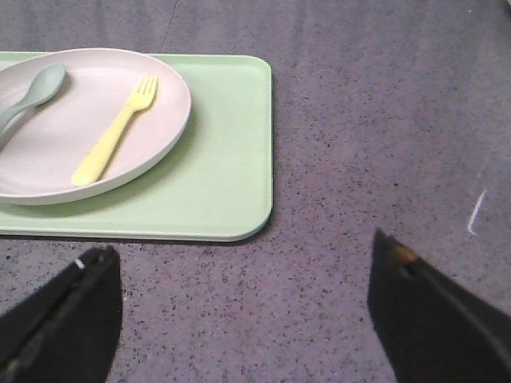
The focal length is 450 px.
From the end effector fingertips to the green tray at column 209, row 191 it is 254 millimetres.
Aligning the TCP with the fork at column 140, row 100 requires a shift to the left.
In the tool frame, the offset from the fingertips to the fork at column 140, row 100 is 104 millimetres left, 42 millimetres down and 363 millimetres forward.
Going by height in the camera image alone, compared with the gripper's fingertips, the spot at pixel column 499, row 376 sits lower.
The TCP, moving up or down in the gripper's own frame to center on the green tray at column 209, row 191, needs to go 88 millimetres down.
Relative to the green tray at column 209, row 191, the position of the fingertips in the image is lower.
